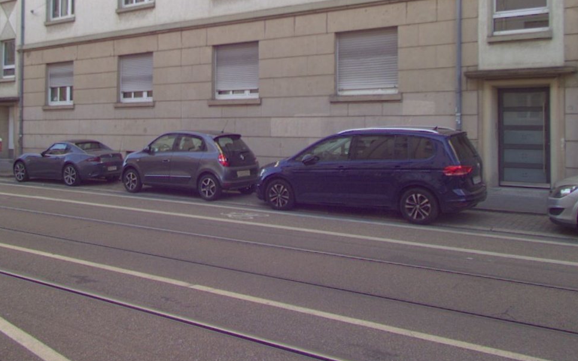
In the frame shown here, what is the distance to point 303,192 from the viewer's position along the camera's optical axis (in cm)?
1189

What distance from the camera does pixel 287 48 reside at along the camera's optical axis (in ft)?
53.8

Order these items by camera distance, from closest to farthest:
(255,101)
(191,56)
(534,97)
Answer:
1. (534,97)
2. (255,101)
3. (191,56)

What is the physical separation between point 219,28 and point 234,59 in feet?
3.36

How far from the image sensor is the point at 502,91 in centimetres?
1428

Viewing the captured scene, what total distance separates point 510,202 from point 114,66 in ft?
43.8

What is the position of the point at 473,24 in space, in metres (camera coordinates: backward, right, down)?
(-13.95, 4.16, -3.47)

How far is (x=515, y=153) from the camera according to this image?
14.2m

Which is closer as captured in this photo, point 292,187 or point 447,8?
point 292,187

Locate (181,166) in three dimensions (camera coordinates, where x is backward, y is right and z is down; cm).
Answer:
(-1364, -248, -30)

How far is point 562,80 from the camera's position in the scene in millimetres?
13188

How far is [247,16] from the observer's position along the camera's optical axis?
55.4ft

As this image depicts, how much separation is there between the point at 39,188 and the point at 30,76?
8413mm

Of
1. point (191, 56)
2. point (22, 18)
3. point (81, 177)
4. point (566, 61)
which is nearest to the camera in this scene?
point (566, 61)

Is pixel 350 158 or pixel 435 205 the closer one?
pixel 435 205

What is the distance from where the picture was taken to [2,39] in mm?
23448

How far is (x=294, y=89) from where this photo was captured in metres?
16.4

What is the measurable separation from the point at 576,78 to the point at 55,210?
10.8 m

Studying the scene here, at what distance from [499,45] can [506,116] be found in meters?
1.59

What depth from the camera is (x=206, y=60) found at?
17.9 meters

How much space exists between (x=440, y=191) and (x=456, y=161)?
0.55 m

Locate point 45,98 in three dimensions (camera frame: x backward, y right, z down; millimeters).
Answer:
(-22118, -9461, -3041)

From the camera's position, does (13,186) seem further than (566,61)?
Yes
